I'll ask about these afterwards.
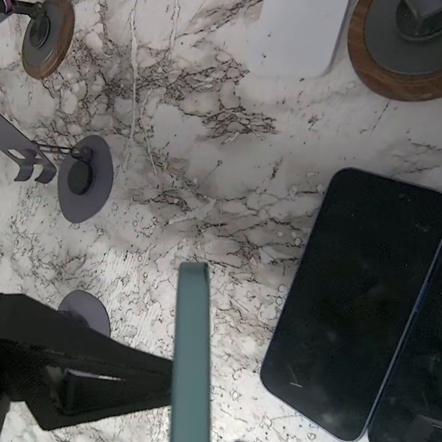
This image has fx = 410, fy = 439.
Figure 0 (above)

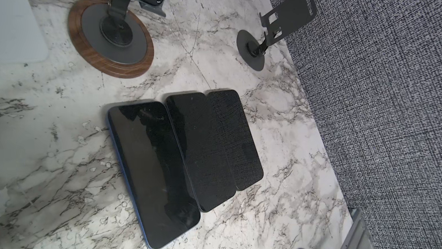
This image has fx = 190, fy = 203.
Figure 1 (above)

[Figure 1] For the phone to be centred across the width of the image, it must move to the right.
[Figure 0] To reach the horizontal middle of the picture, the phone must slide left.
